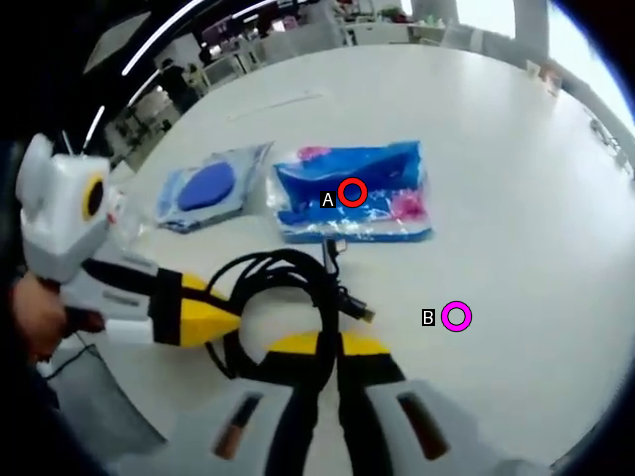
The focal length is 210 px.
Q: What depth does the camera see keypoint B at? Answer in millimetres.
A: 119 millimeters, roughly.
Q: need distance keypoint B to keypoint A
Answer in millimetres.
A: I'd say 130 millimeters.
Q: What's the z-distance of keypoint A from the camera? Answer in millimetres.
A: 176 millimeters, roughly.
